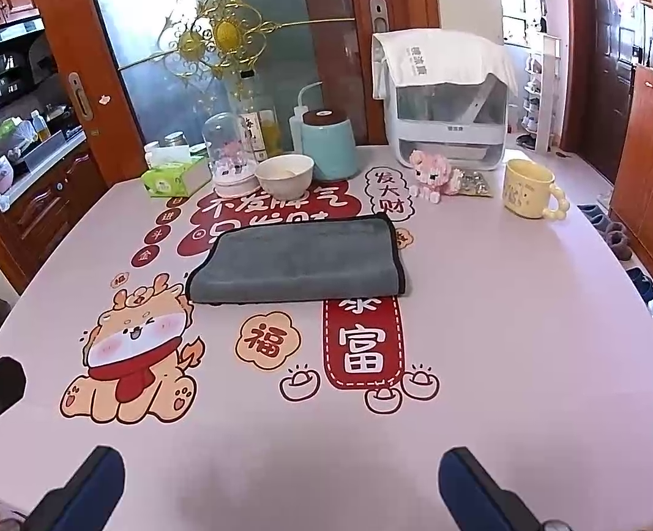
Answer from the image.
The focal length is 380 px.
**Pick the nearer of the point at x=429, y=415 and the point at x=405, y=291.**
the point at x=429, y=415

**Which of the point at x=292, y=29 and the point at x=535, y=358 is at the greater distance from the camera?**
the point at x=292, y=29

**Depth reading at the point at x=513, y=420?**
about 33.4 cm

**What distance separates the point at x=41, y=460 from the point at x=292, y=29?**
about 96.2 cm

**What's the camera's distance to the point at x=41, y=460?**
about 31.9 cm

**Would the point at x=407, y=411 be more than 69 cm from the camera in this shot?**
no

